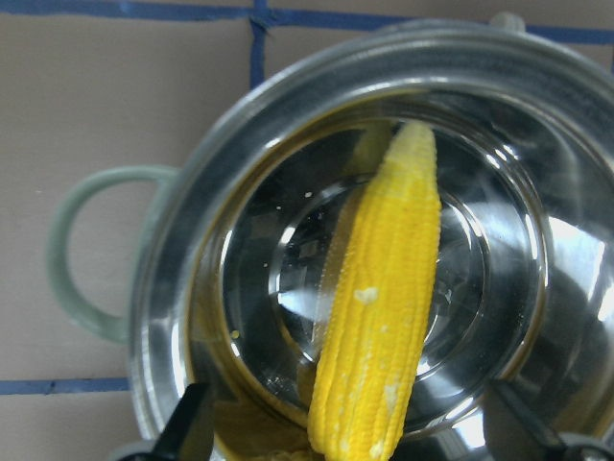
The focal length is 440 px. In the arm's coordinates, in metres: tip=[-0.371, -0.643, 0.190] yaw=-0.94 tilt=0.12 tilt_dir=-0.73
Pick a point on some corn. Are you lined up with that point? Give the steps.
Corn: at (366, 374)
Where the gripper would land: (307, 306)
Offset right in the picture ≈ 0.021 m
Offset up in the picture ≈ -0.017 m
Picture right, in the arm's axes = (cos(yaw), sin(yaw)) = (cos(-0.94), sin(-0.94)) = (0.590, -0.808)
Picture up, in the arm's axes = (-sin(yaw), cos(yaw)) = (0.808, 0.590)
Move = offset right × picture right + offset up × picture up = 0.021 × (0.590, -0.808) + (-0.017) × (0.808, 0.590) = (-0.001, -0.027) m
Target = tip + move = (-0.371, -0.643) + (-0.001, -0.027) = (-0.372, -0.670) m
Distance to move = √((-0.001)² + (-0.027)²) = 0.027 m
Lined up (within 0.02 m)? 0.027 ≥ 0.02, so no
